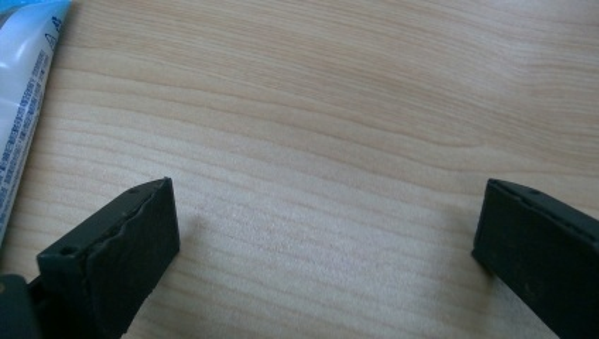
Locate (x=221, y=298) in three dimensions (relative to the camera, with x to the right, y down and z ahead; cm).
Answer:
(-2.3, 3.8, 8.9)

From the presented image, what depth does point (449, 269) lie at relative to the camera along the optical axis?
0.306 feet

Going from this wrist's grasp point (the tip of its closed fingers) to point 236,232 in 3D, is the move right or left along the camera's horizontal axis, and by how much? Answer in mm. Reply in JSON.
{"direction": "left", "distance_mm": 29}

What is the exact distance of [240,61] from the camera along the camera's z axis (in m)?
0.13

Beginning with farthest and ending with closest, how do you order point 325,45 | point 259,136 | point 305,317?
point 325,45 → point 259,136 → point 305,317

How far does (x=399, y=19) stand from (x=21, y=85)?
0.15 m

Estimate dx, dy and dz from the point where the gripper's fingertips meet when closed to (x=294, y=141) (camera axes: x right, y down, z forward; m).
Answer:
(-0.010, -0.017, 0.000)

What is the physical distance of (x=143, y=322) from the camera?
0.282ft

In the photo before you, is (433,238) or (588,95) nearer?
(433,238)

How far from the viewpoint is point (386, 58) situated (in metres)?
0.13

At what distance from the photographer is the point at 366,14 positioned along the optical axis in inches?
5.64

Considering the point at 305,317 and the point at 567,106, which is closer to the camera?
the point at 305,317

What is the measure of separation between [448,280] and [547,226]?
0.04 m

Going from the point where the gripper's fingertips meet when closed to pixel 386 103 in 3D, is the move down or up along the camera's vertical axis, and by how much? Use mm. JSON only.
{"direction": "up", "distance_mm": 32}

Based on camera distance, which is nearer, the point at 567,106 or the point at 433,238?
the point at 433,238

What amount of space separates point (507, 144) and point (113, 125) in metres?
0.15

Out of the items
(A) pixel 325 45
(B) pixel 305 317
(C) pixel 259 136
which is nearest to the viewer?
(B) pixel 305 317

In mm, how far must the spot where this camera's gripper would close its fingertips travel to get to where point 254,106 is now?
41

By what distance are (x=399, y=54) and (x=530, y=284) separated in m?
0.10

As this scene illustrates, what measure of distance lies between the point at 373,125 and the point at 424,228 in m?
0.04

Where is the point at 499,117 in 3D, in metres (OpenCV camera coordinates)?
(0.078, -0.020, 0.118)

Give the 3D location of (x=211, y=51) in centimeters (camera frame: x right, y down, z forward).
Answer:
(-3.8, -5.1, 13.4)

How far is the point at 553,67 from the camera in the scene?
130 mm

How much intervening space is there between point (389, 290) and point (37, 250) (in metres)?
0.11

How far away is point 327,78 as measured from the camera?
12.6cm

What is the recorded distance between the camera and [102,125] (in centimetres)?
11.7

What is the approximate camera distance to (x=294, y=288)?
90mm
